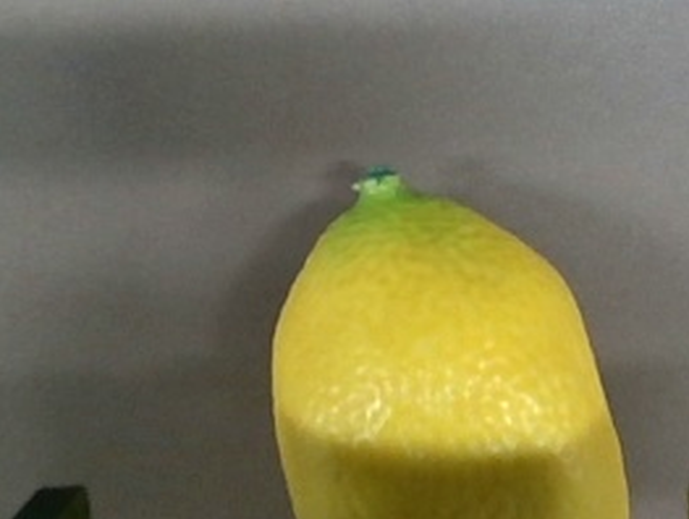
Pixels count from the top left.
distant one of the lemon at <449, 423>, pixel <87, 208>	pixel <87, 208>
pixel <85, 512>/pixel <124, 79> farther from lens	pixel <124, 79>
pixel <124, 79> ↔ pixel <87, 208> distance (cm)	3
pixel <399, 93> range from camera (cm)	21
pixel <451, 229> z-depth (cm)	18
